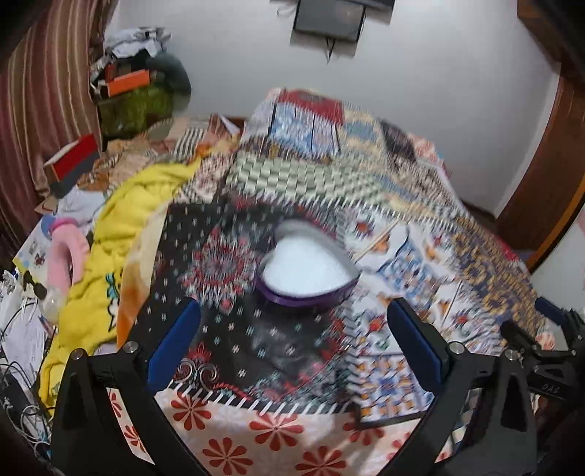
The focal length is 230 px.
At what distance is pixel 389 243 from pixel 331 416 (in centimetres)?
22.5

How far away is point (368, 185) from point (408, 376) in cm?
29.3

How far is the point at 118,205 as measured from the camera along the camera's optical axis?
1.047ft

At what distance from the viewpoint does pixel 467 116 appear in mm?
1127

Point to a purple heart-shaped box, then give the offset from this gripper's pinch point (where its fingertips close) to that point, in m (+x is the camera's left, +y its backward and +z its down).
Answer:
(307, 264), offset (-0.014, -0.090, -0.007)

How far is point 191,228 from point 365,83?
1474 mm

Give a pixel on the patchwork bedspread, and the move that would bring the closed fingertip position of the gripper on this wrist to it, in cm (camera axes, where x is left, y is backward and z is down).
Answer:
(366,176), offset (-13.2, -25.2, -14.3)

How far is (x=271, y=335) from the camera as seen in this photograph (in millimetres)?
179

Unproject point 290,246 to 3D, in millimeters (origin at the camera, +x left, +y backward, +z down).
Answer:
(3, -237, 11)

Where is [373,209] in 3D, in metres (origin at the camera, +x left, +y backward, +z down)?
(-0.114, -0.307, -0.037)

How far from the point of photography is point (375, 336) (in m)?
0.197

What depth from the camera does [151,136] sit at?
31.79 inches

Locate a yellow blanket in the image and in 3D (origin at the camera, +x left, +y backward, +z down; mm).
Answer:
(121, 234), at (291, -299, -2)

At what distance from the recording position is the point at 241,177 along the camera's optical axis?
1.029ft

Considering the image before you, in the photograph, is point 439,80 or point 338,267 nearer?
point 338,267

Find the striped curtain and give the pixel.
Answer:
[44, 103]

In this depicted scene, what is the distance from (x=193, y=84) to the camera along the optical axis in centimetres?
124.1

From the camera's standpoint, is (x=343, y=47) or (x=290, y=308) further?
(x=343, y=47)

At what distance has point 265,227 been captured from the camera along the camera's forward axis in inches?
10.92

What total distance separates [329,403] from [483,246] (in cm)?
35.4
